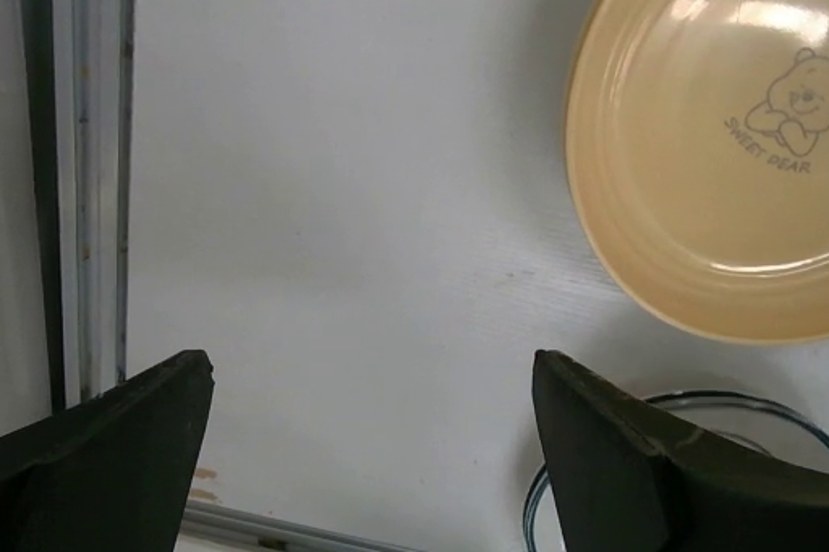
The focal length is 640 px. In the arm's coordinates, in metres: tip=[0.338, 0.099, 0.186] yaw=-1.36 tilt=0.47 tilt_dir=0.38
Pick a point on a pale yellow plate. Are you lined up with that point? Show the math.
Pale yellow plate: pixel (737, 97)
Going straight down, the gripper lands at: (409, 184)
Offset right in the image ~ 0.135 m
Offset up in the image ~ 0.042 m
Image right, in the arm's axes = (cos(yaw), sin(yaw)) = (cos(-1.36), sin(-1.36)) = (0.209, -0.978)
Image up, in the arm's axes = (-sin(yaw), cos(yaw)) = (0.978, 0.209)
Move = offset right * image right + offset up * image up = 0.135 * (0.209, -0.978) + 0.042 * (0.978, 0.209) = (0.069, -0.123) m
Target = tip + move = (0.338, 0.099) + (0.069, -0.123) = (0.407, -0.024) m
Length of the move = sqrt(0.069**2 + (-0.123)**2) = 0.141 m
Lined up (within 0.02 m)? 0.141 >= 0.02, so no
